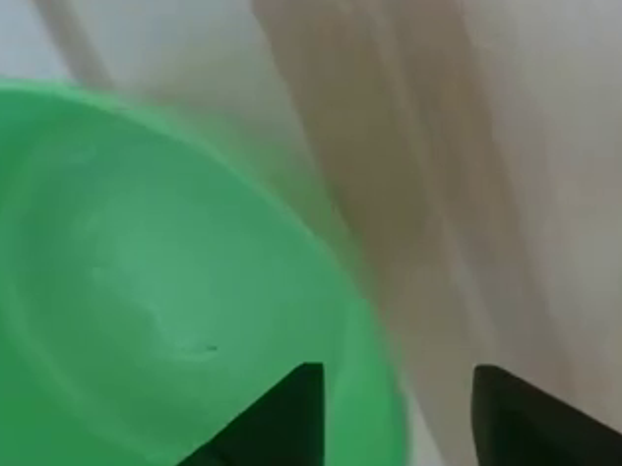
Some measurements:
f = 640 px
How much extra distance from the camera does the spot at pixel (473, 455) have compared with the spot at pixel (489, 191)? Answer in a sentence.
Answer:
The distance from the camera to the spot at pixel (473, 455) exceeds that to the spot at pixel (489, 191) by 0.025 m.
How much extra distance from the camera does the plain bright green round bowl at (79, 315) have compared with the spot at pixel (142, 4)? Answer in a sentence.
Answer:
The distance from the camera to the plain bright green round bowl at (79, 315) exceeds that to the spot at pixel (142, 4) by 0.023 m.
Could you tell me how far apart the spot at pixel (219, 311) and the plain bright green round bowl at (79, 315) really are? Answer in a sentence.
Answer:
The spot at pixel (219, 311) and the plain bright green round bowl at (79, 315) are 0.034 m apart.
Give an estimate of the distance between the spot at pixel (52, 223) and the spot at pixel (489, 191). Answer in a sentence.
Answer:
A straight line from the spot at pixel (52, 223) to the spot at pixel (489, 191) would be 0.094 m long.
